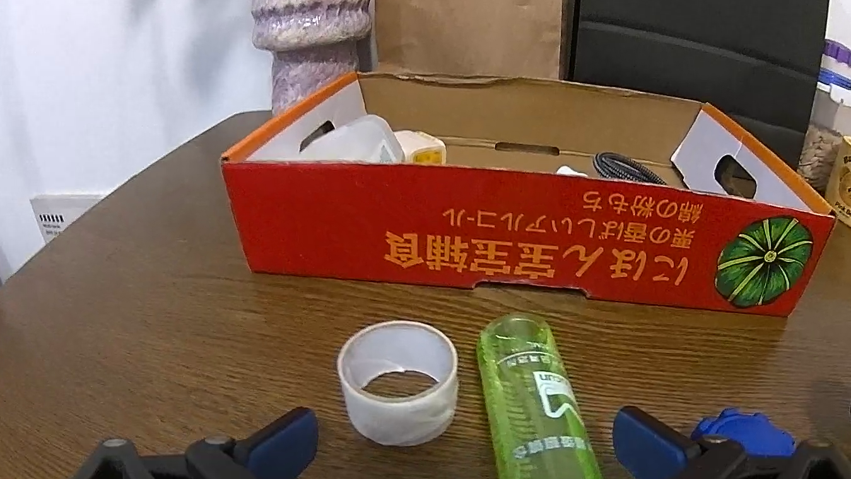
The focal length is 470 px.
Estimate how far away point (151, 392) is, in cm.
18.1
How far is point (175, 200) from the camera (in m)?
0.34
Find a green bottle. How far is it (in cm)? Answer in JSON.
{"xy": [547, 467], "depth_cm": 13.2}
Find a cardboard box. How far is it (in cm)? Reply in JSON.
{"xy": [491, 214], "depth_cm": 21.5}
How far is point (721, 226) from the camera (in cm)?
20.4
